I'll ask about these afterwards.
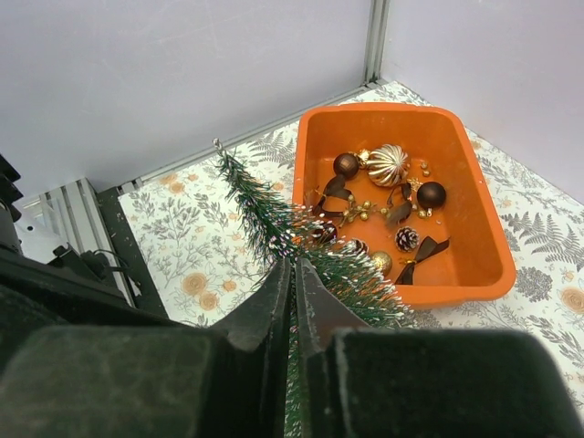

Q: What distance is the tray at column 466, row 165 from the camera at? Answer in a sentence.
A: The tray at column 466, row 165 lies at roughly 0.559 metres from the camera.
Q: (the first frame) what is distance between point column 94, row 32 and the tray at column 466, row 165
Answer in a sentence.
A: The estimated distance from the tray at column 466, row 165 to point column 94, row 32 is 0.624 metres.
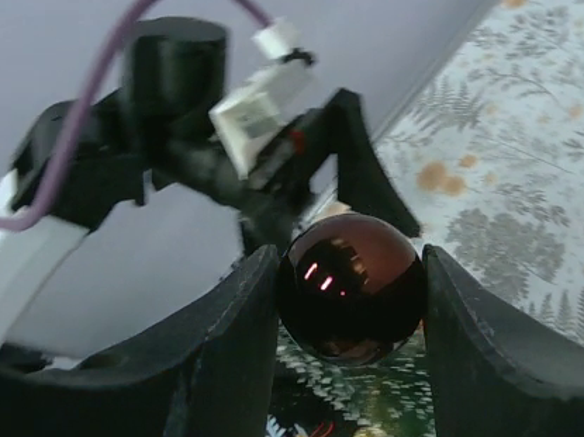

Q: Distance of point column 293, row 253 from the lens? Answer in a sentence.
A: By my estimate, point column 293, row 253 is 0.132 metres from the camera.
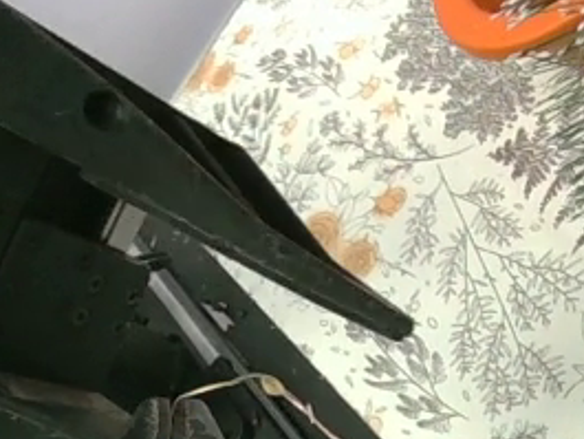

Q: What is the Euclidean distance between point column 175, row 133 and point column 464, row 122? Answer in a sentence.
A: As the crow flies, point column 175, row 133 to point column 464, row 122 is 0.312 metres.
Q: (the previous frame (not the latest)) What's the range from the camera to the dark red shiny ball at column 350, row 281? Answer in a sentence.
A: The distance from the camera to the dark red shiny ball at column 350, row 281 is 0.122 metres.
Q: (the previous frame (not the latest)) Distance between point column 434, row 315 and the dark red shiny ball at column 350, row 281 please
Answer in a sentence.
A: As the crow flies, point column 434, row 315 to the dark red shiny ball at column 350, row 281 is 0.033 metres.
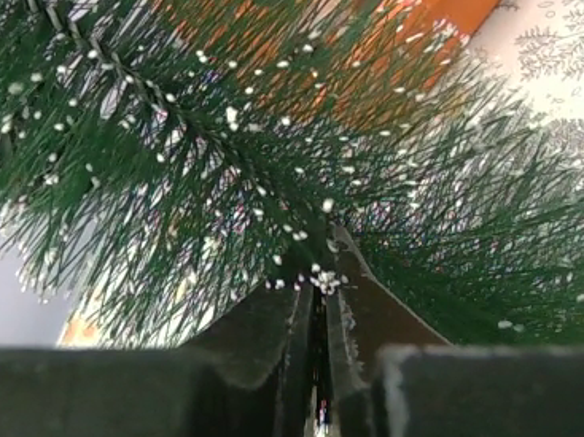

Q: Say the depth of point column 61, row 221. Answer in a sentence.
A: The z-distance from the camera to point column 61, row 221 is 0.136 metres.
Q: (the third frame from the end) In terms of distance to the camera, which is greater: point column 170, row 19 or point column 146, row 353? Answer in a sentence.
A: Checking point column 170, row 19 against point column 146, row 353, the farther from the camera turns out to be point column 170, row 19.
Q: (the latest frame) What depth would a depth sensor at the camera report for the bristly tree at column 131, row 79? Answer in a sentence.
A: The bristly tree at column 131, row 79 appears at a camera distance of 0.132 metres.
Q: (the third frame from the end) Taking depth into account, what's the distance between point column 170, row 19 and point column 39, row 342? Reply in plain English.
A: Straight-line distance, point column 170, row 19 to point column 39, row 342: 0.639 metres.
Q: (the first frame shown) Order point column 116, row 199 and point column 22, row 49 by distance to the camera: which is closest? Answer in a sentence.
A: When point column 116, row 199 and point column 22, row 49 are compared by distance to the camera, the closer is point column 22, row 49.
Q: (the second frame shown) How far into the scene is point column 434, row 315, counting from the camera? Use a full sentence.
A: The distance from the camera to point column 434, row 315 comes out to 0.092 metres.
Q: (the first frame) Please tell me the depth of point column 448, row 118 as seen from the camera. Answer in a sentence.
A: The range from the camera to point column 448, row 118 is 0.621 metres.
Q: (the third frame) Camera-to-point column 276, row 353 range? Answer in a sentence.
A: The distance from the camera to point column 276, row 353 is 0.528 metres.
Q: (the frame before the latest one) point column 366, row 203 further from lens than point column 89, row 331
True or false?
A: True.
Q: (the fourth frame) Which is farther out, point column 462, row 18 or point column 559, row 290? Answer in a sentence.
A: Of the two, point column 462, row 18 and point column 559, row 290, the farther is point column 462, row 18.
